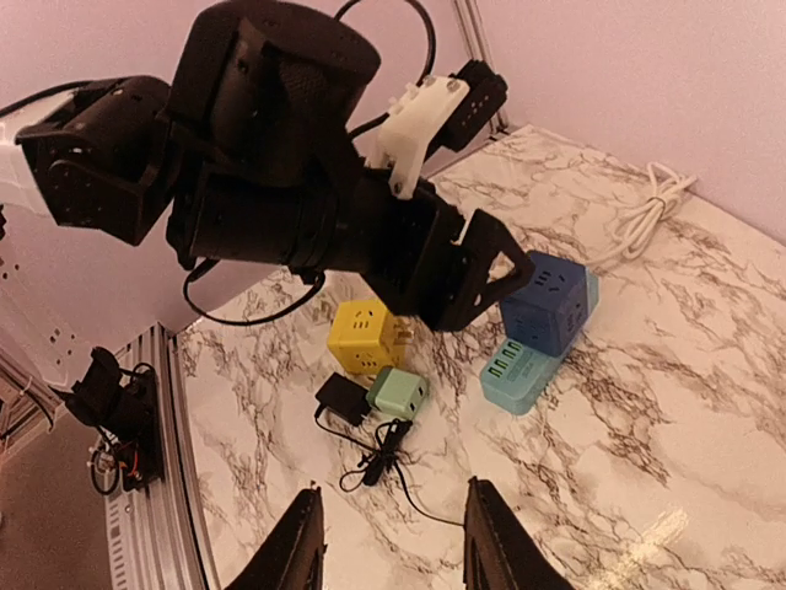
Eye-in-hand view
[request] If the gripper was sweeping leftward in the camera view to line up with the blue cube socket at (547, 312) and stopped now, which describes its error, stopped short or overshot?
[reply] overshot
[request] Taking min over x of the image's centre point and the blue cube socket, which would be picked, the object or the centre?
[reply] the centre
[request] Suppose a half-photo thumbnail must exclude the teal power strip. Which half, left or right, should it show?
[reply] left
